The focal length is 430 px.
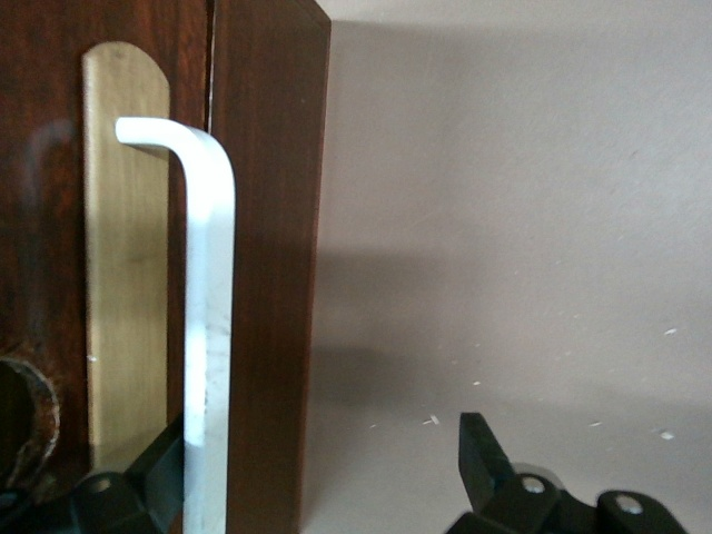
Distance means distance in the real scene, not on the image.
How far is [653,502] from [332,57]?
25.7 centimetres

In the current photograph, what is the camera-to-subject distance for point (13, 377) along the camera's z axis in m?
0.11

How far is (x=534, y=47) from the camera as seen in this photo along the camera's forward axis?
221 millimetres

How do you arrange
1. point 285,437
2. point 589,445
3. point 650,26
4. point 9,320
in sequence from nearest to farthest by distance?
point 9,320 < point 650,26 < point 589,445 < point 285,437

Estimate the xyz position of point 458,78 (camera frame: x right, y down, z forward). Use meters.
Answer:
(0.055, -0.106, 0.235)

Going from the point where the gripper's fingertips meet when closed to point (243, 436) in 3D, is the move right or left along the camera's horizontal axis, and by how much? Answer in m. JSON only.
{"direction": "left", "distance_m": 0.047}

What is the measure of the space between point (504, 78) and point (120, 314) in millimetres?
213

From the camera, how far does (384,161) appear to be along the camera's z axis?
254 millimetres

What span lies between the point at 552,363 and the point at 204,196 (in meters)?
0.20

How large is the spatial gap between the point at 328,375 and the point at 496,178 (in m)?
0.16

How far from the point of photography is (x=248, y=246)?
0.20 meters

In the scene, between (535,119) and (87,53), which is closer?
(87,53)

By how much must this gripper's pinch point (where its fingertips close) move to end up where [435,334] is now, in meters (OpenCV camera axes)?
(0.055, -0.025, 0.091)

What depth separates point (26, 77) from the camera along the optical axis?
0.338ft

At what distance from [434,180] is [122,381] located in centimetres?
18.3

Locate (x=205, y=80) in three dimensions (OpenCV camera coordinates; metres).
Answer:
(-0.057, -0.071, 0.158)

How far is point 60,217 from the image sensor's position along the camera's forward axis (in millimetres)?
115

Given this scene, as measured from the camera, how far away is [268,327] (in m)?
0.22

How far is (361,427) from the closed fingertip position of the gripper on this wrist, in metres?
0.12

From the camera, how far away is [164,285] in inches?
5.92

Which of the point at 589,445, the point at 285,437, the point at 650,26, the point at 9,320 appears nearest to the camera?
the point at 9,320

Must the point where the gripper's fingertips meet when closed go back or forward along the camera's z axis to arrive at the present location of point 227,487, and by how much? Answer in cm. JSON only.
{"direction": "forward", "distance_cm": 3.6}

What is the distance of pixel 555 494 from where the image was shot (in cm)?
10.2

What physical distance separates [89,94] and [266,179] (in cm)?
9.3

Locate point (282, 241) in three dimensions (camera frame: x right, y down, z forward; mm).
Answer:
(-41, -16, 229)

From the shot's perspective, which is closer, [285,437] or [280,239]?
[280,239]

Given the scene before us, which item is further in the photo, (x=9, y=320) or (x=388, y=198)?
(x=388, y=198)
